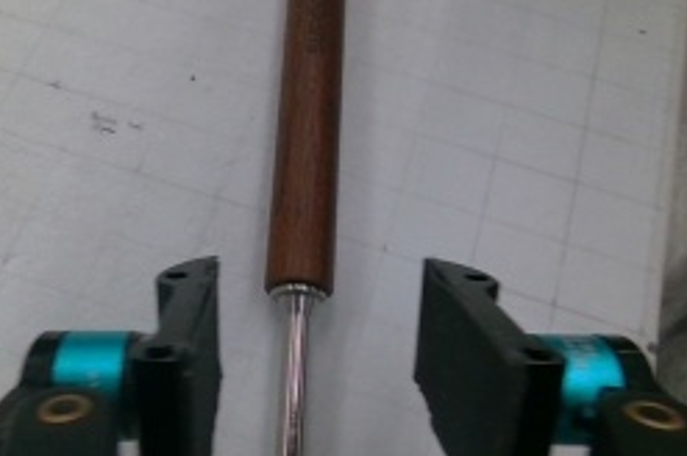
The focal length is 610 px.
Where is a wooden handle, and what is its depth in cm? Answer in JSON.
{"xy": [298, 262], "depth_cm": 14.7}
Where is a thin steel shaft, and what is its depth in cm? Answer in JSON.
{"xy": [296, 298], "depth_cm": 15.1}
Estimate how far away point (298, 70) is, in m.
0.165
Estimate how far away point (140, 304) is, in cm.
15.7
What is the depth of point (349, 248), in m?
0.164
